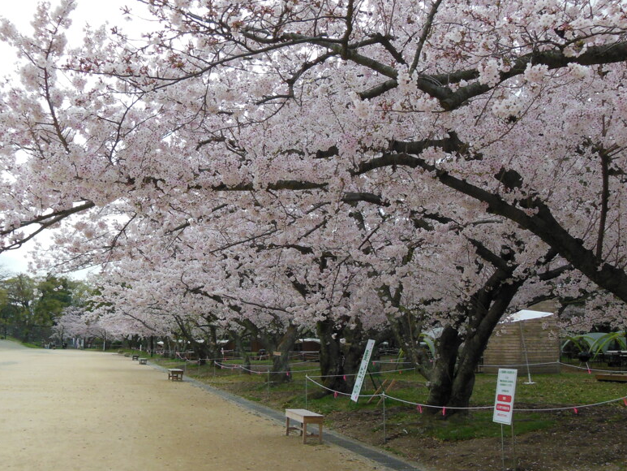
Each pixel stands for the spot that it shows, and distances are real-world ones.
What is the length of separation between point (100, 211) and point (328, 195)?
156 inches

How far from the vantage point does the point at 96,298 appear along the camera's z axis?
25866 mm

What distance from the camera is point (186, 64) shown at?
6.23 meters

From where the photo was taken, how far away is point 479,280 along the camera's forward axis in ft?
31.8

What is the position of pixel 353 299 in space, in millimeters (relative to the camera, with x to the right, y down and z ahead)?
(844, 1371, 12558)

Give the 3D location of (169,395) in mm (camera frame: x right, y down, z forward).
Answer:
(-4282, 4752, 17048)

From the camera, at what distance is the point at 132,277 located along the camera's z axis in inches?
812

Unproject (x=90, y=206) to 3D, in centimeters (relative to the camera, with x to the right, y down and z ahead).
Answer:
(-234, -30, 600)

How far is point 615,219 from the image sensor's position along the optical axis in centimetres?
717

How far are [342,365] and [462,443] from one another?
6378 millimetres

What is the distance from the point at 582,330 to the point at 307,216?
741 centimetres

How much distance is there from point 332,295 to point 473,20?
23.2 feet

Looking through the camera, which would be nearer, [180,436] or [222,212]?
[222,212]

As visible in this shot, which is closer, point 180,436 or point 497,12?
point 497,12

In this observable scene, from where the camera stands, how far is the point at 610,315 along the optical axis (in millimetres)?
10207

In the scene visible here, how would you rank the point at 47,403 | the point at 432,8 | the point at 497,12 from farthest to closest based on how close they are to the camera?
the point at 47,403 → the point at 497,12 → the point at 432,8

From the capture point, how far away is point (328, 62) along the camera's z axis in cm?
849

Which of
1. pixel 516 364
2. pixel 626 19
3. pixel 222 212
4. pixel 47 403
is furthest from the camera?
pixel 516 364

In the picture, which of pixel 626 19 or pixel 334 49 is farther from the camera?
pixel 334 49

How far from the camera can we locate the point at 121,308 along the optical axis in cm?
2696

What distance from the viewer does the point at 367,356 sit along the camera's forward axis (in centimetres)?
1078

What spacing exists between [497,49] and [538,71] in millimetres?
873

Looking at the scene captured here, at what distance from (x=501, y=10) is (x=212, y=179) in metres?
3.64
